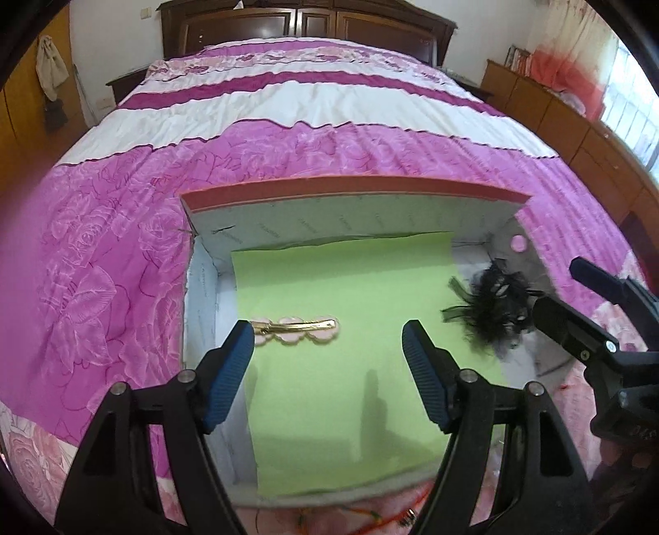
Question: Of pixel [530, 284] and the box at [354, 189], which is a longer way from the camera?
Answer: pixel [530, 284]

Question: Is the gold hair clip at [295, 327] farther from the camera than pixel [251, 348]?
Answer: yep

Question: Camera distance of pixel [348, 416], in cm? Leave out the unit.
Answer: 14

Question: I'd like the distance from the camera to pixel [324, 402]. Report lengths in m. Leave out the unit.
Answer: 0.14

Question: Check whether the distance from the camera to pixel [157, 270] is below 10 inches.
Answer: yep

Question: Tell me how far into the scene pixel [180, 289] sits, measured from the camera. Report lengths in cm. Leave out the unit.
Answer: 17

